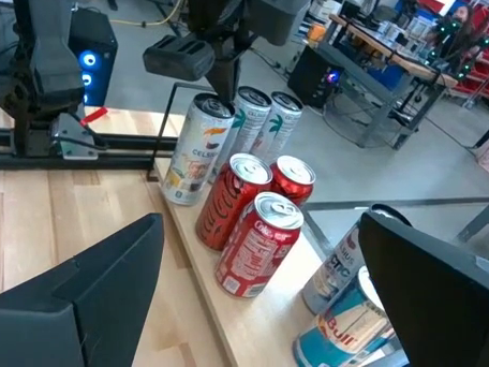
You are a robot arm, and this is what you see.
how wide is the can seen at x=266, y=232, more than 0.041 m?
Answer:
yes
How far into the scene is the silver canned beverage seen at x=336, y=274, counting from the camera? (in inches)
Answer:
15.9 in
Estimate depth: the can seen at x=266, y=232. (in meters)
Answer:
0.354 m
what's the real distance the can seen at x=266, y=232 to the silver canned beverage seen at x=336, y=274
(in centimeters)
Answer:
11.5 cm
